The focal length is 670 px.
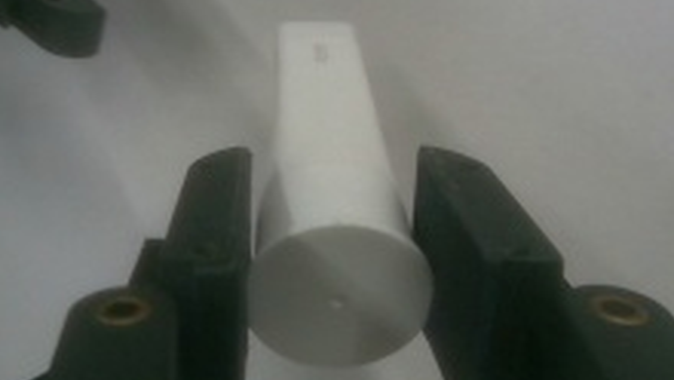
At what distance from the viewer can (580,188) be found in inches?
6.71

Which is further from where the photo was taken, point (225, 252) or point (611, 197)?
point (611, 197)

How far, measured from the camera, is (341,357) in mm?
89

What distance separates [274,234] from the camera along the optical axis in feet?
0.267

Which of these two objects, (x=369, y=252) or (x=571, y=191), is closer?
(x=369, y=252)

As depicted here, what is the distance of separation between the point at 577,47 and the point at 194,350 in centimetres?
16.3

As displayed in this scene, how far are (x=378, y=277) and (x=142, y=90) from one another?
14.8 cm

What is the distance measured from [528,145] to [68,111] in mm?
140

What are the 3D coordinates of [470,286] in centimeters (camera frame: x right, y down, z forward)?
(1.5, 1.1, 7.7)

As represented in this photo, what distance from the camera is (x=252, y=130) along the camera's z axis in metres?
0.193

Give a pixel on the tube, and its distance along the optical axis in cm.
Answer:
(332, 203), 8.2 cm

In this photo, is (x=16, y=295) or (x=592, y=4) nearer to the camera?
(x=16, y=295)

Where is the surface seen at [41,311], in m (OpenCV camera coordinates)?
(-0.077, 0.032, 0.168)

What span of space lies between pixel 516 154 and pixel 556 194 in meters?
0.015

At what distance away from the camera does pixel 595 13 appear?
20.3 cm

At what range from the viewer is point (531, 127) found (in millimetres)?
182

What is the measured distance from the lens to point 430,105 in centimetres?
19.0

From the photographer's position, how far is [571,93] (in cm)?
18.7
